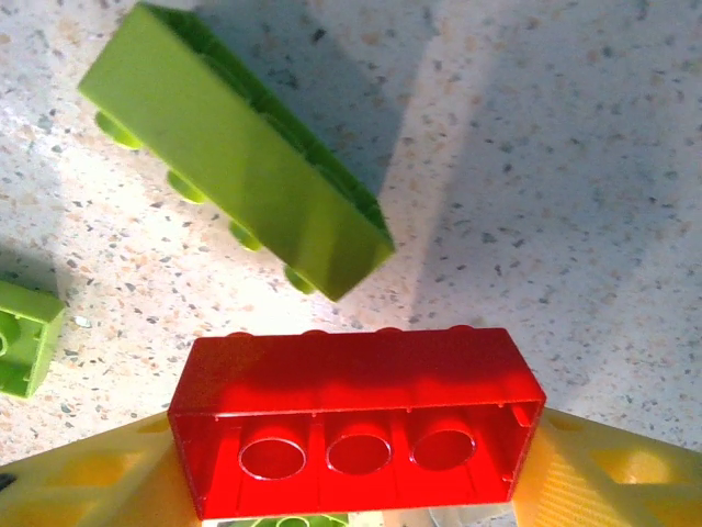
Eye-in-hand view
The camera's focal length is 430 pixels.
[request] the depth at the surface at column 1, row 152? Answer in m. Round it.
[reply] 0.11 meters, roughly.
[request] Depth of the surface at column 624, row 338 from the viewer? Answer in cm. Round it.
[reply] Somewhere near 15 centimeters.
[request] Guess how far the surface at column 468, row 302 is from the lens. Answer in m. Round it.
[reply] Estimated at 0.14 meters.
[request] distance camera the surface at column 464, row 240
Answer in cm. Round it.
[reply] It's roughly 13 centimeters from the lens.
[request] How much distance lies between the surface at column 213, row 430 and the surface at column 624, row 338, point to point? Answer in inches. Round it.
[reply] Straight line: 6 inches.
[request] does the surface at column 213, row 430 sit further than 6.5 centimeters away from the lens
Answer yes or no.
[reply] Yes
